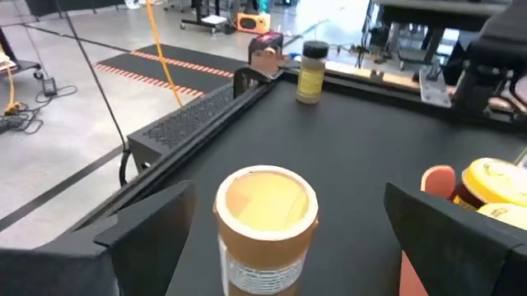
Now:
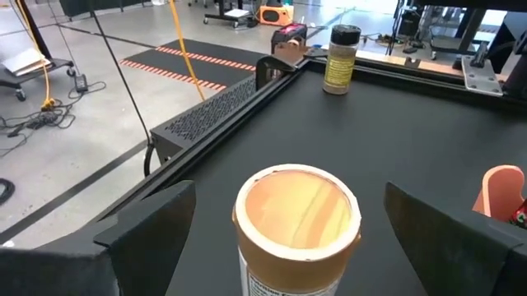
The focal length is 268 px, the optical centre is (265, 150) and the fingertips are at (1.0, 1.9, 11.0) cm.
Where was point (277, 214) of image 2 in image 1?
[251, 206]
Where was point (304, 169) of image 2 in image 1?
[275, 170]
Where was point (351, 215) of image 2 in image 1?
[309, 205]
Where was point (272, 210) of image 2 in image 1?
[248, 203]
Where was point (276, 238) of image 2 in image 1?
[250, 224]
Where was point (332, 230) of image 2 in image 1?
[294, 217]
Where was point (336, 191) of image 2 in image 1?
[298, 187]
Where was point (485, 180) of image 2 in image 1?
[424, 178]
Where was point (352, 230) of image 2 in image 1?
[309, 216]
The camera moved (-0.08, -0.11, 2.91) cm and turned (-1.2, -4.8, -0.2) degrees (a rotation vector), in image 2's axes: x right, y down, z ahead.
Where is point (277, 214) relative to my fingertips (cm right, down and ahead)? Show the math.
Match in image 1: (251, 206)
Lens distortion: small
With the camera's turn undone = (251, 206) rotated by (1.2, 4.8, 0.2) degrees = (273, 200)
Shift in y = 200 - 214 = -14 px
Pixels from centre = 200 - 150 = 50 px
Depth = (focal length × move down - pixels from centre × move ahead) / shift = (268 × (-0.11) - 50 × 2.91) / (-14) = (-29.48 - 145.5) / (-14) = -174.98 / (-14) = 12.5 cm
Right of the camera = (x - centre x) × depth / focal length = (277 - 265) × 12.5 / 268 = 0.6 cm
Down from the camera = (y - centre y) × depth / focal length = (214 - 150) × 12.5 / 268 = 3.0 cm
From the fingertips = (right, down, depth) - fingertips = (0.6, 3.0, 12.5) - (1.0, 1.9, 11.0) = (-0.4, 1.1, 1.5) cm
Is that point where the fingertips would close? maybe
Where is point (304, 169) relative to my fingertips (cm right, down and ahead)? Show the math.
Match in image 1: (275, 170)
Lens distortion: small
With the camera's turn undone = (275, 170) rotated by (1.2, 4.8, 0.2) degrees = (298, 165)
Shift in x = 298 - 304 = -6 px, too small to triangulate
Depth ≈ 14.0 cm
Right of the camera = (x - centre x) × depth / focal length = (304 - 265) × 14.0 / 268 = 2.0 cm
Down from the camera = (y - centre y) × depth / focal length = (169 - 150) × 14.0 / 268 = 1.0 cm
From the fingertips = (right, down, depth) - fingertips = (2.0, 1.0, 14.0) - (1.0, 1.9, 11.0) = (1.0, -0.9, 3.0) cm
Is that point where the fingertips would close? no
